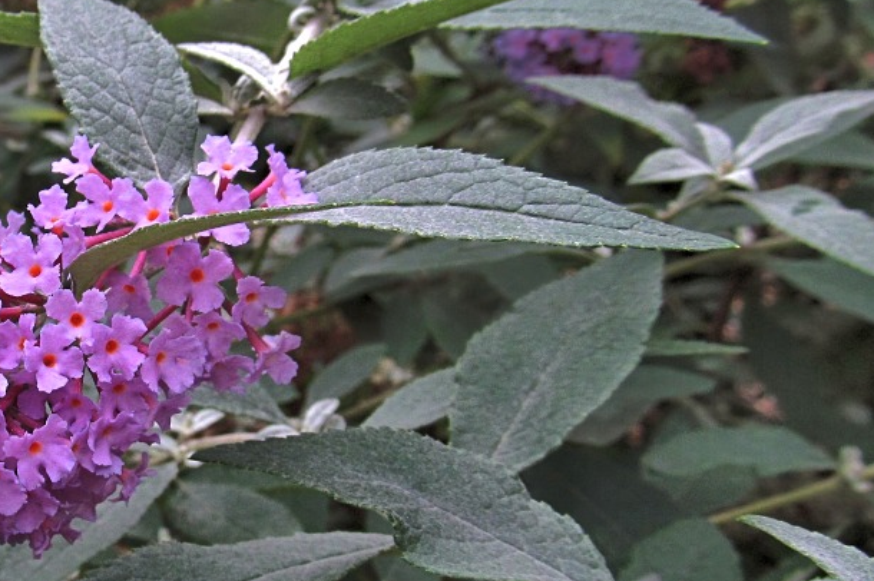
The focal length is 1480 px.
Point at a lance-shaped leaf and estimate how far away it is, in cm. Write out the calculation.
Location: (433, 211)
Edges: (78, 262), (731, 245)
Size in pixels = sqrt((731 - 78)^2 + (262 - 245)^2) = 653 px
Real size: about 9.3 cm
Depth = focal length * real size / size in pixels = 1480 * 9.3 / 653 = 21.1 cm
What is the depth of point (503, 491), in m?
0.235
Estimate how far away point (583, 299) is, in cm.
27.3
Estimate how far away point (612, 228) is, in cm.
20.5
